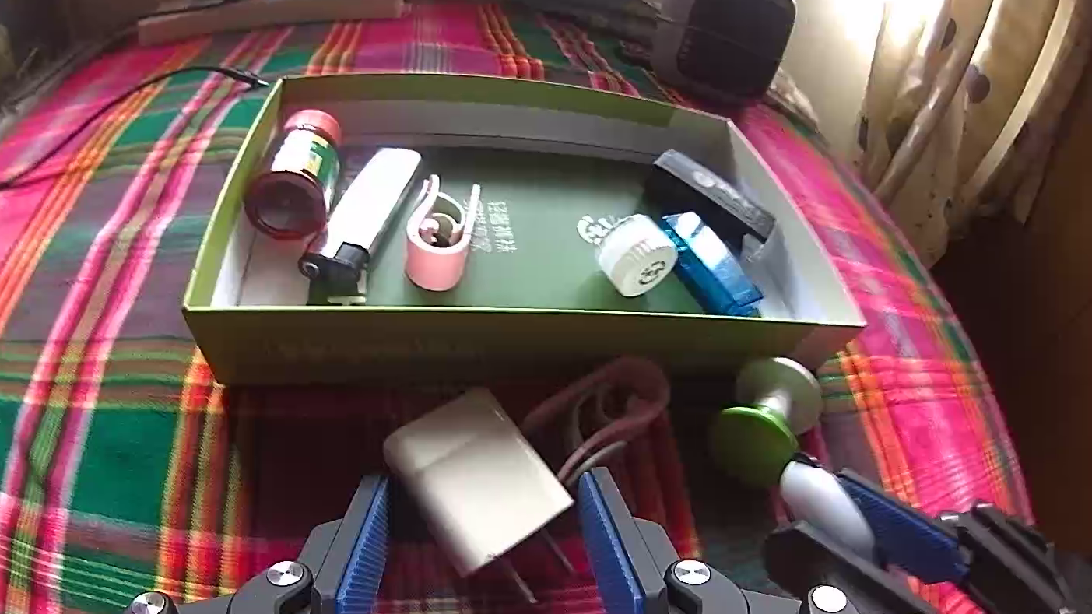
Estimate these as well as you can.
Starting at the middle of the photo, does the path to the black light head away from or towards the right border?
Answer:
towards
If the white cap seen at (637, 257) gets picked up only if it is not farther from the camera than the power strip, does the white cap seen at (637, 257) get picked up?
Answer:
yes
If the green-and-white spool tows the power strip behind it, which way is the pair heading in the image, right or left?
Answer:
right
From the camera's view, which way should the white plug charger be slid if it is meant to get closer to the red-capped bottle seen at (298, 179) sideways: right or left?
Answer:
left
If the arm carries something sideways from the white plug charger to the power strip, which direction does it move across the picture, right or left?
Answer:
left
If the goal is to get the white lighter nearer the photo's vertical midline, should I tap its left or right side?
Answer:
left
